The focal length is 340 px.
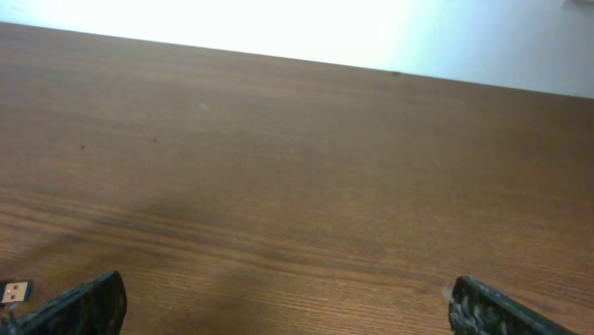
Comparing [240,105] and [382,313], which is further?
[240,105]

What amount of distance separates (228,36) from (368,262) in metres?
0.456

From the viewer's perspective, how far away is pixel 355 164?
362mm

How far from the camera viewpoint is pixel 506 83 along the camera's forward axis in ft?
1.873

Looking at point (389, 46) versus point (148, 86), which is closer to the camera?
point (148, 86)

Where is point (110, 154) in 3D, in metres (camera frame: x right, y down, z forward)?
(-0.189, -0.013, 0.334)

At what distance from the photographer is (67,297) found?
73mm

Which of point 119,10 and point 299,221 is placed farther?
point 119,10

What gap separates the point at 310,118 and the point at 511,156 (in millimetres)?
248

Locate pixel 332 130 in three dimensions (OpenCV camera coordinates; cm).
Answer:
(4.3, -4.5, 41.0)

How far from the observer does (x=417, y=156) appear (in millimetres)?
386

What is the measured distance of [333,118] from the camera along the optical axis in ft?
1.419

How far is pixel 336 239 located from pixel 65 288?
0.199 meters

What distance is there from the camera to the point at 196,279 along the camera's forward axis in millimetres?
238

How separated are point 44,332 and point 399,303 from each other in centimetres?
22.5

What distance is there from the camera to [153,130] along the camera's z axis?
14.69 inches

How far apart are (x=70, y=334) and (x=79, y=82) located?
1.544 feet

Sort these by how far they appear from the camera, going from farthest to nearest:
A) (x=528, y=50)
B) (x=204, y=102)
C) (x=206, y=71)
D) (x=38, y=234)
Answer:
(x=528, y=50) → (x=206, y=71) → (x=204, y=102) → (x=38, y=234)

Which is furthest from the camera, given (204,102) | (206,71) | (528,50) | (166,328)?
(528,50)

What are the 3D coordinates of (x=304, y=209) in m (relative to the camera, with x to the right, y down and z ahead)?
(0.006, 0.038, 0.303)

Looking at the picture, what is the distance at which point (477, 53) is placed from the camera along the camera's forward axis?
545mm

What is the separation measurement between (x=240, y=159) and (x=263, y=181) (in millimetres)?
41

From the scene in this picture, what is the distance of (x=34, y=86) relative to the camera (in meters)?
0.425
